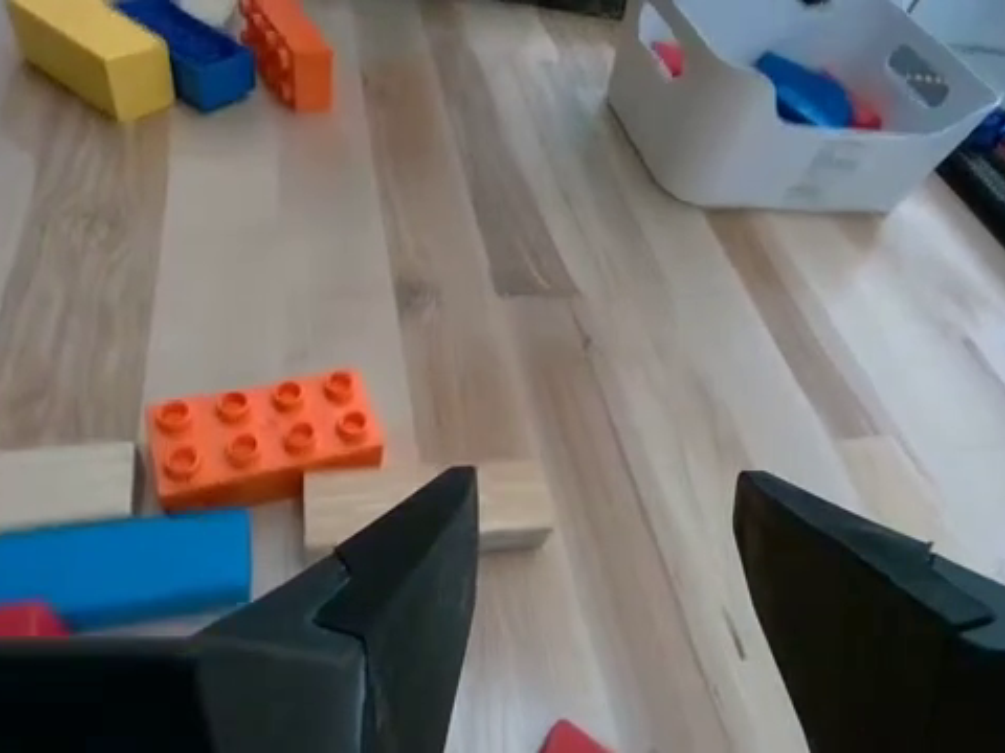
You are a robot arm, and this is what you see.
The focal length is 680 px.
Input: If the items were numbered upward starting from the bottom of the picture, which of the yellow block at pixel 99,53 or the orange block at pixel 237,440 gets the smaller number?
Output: The orange block
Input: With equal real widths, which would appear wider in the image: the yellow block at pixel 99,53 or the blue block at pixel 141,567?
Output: The blue block
